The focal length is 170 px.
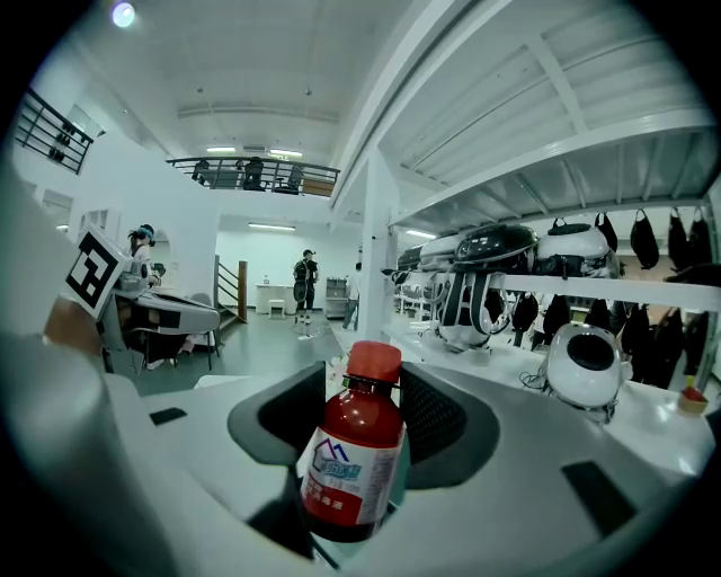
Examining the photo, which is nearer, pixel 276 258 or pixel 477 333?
pixel 477 333

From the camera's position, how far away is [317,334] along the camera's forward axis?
3.156 m

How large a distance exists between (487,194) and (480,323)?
0.615 meters

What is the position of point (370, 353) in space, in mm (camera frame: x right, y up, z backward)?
(4, -40, -91)

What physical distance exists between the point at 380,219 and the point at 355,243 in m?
3.851

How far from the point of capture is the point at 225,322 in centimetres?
260.8

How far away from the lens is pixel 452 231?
1394mm

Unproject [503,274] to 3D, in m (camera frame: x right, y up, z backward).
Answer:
(0.488, 0.027, -0.498)

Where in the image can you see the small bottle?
(352, 452)

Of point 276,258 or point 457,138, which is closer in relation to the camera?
point 457,138

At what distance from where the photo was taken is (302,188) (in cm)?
372.6

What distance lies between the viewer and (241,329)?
9.194 ft

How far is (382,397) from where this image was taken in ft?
0.278

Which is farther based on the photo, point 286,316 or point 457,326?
point 286,316

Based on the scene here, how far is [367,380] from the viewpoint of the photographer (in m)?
0.086

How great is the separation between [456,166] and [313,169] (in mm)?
3661

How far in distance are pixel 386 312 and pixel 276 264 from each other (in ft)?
13.173

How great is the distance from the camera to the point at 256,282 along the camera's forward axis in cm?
421.4
